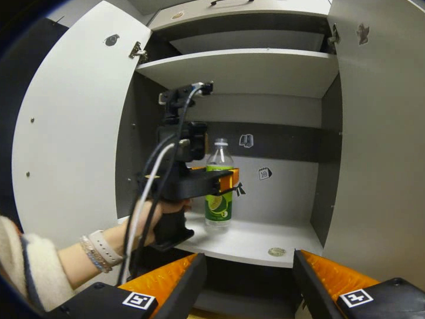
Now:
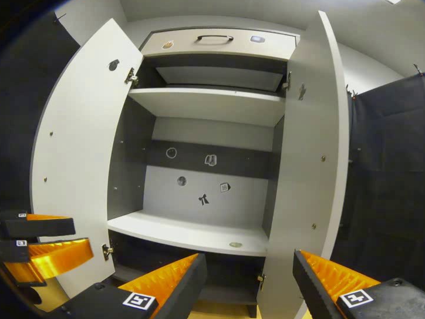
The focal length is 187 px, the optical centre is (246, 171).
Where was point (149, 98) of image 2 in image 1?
[163, 71]
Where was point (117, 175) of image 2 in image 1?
[129, 164]
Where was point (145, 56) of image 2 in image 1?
[153, 30]
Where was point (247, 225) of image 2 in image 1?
[293, 221]
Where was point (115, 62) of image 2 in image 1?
[114, 37]
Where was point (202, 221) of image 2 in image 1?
[238, 217]
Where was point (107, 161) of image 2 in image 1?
[112, 149]
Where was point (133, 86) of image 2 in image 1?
[141, 61]
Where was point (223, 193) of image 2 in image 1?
[263, 181]
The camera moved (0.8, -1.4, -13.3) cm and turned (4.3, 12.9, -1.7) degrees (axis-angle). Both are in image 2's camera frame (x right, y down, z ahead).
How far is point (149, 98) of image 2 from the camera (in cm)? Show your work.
In image 1: (163, 71)
Lens distortion: too large to triangulate
Depth by eye: about 47.6 cm
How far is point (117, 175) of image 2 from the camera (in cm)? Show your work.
In image 1: (129, 164)
Lens distortion: too large to triangulate
Depth by eye: about 45.9 cm
